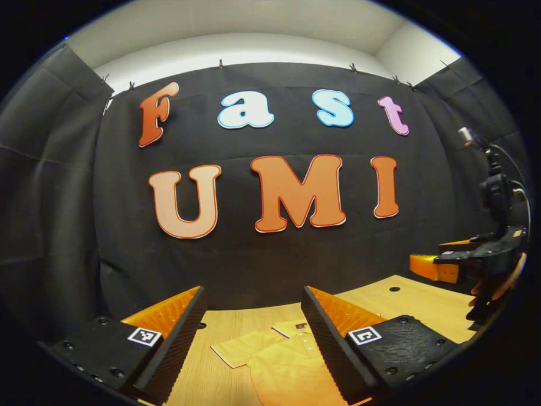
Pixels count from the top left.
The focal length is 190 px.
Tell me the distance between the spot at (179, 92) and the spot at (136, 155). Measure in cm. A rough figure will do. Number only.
41
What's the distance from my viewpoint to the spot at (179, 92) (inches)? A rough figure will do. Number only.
27
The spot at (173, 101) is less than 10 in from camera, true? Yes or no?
No.
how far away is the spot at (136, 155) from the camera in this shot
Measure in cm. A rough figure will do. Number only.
67
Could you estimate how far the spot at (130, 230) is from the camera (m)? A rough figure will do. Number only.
0.65
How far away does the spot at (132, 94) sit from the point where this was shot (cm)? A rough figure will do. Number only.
66
